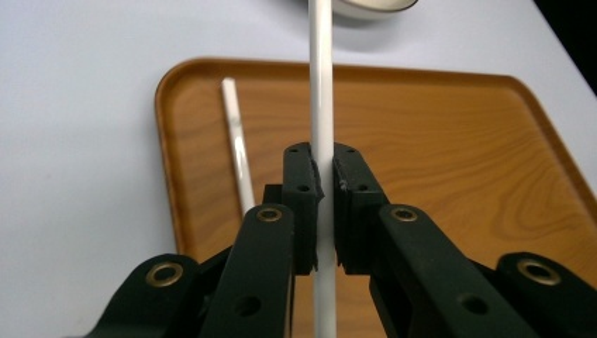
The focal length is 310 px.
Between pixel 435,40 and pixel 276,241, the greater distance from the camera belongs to pixel 435,40.
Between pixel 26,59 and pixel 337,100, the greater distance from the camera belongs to pixel 337,100.
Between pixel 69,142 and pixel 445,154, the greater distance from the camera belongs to pixel 445,154.
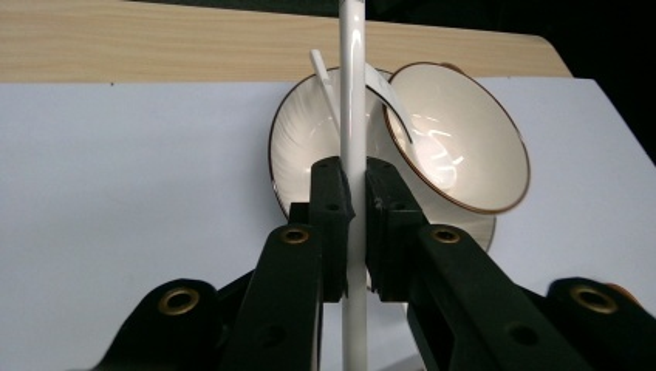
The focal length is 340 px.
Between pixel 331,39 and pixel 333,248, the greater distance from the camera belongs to pixel 331,39.
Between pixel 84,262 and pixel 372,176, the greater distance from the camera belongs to pixel 84,262.
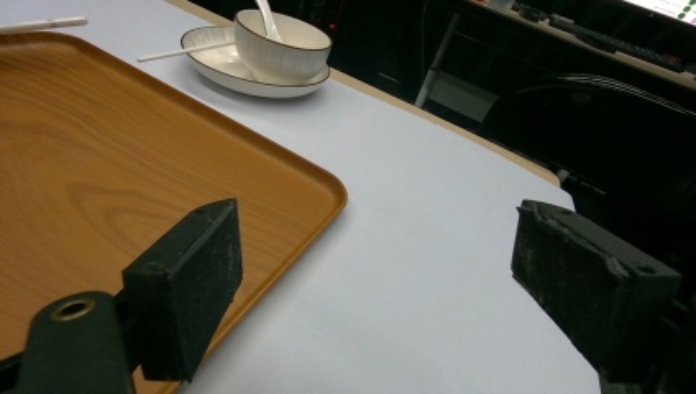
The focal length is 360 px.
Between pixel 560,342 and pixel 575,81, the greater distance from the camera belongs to pixel 575,81.
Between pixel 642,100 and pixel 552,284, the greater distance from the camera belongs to pixel 642,100.
